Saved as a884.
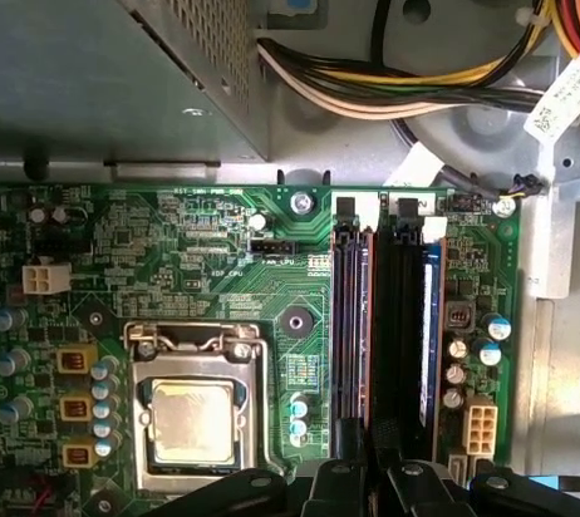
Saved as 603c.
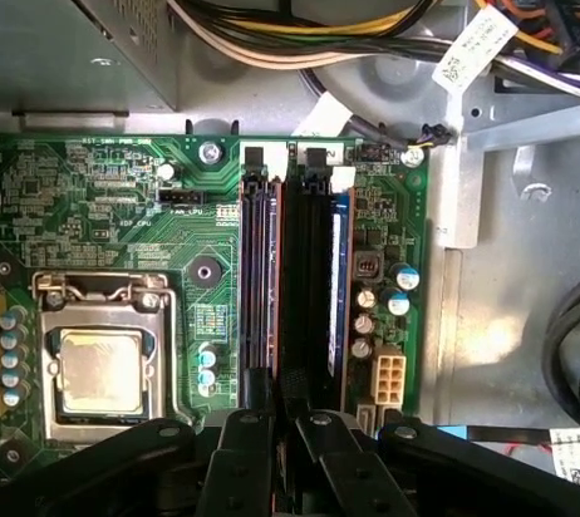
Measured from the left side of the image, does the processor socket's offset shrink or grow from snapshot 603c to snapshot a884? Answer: grow
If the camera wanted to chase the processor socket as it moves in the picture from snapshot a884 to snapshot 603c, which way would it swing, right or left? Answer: left
